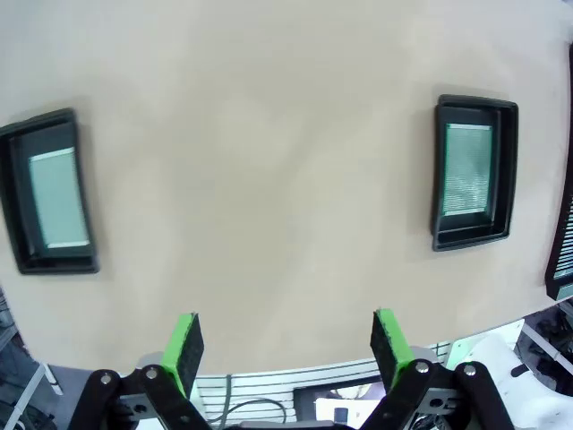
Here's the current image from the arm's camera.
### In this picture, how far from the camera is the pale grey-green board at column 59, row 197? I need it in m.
0.326

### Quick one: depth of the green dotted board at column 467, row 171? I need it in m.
0.377

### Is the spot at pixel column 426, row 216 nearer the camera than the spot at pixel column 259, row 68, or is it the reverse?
spot at pixel column 259, row 68

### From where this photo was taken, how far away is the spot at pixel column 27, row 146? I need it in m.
0.299

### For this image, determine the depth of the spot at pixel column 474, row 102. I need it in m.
0.324

